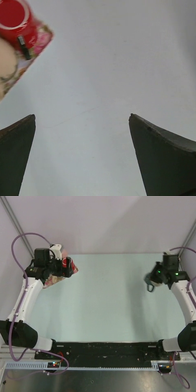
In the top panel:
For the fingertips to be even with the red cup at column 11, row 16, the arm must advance 9.4 in.
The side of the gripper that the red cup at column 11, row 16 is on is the left.
